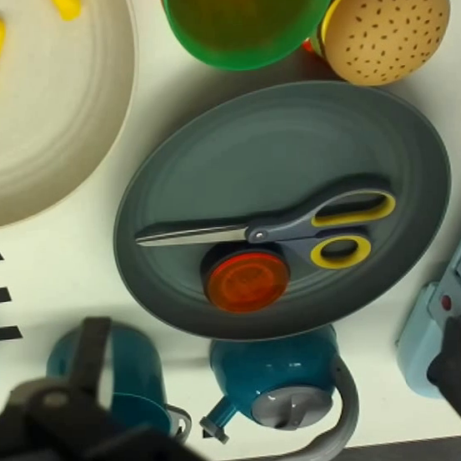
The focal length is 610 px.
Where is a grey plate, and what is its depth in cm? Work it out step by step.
Pixel: (298, 135)
Edges: (119, 270), (445, 150)
Span in the image = sqrt((445 - 119)^2 + (270 - 150)^2) = 347 px
Actual span ≈ 24.9 cm
Distance = focal length * actual span / span in the image = 610 * 24.9 / 347 = 43.8 cm
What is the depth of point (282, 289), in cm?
50.6
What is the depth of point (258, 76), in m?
0.401
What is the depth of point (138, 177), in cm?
42.2
